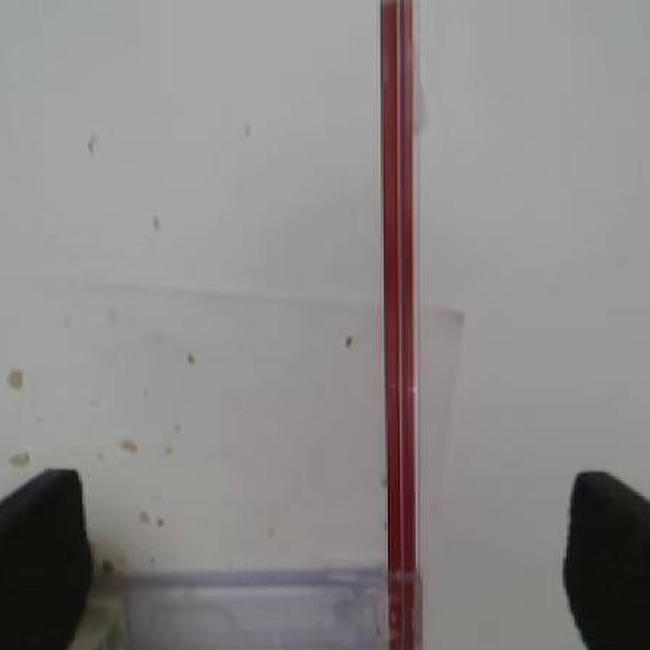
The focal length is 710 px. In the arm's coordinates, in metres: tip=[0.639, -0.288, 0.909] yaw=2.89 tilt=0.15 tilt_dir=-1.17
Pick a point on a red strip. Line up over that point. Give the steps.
Red strip: at (398, 333)
Where the gripper would land: (361, 322)
Gap right in the picture: about 0.013 m
Gap up in the picture: about -0.004 m
Picture right, in the arm's axes = (cos(yaw), sin(yaw)) = (cos(2.89), sin(2.89)) = (-0.969, 0.249)
Picture up, in the arm's axes = (-sin(yaw), cos(yaw)) = (-0.249, -0.969)
Move = gap right * picture right + gap up * picture up = 0.013 * (-0.969, 0.249) + (-0.004) * (-0.249, -0.969) = (-0.012, 0.007) m
Target = tip + move = (0.639, -0.288) + (-0.012, 0.007) = (0.627, -0.281) m
Distance to move = sqrt((-0.012)^2 + 0.007^2) = 0.014 m
Lined up already (within 0.02 m)? 0.014 < 0.02, so yes
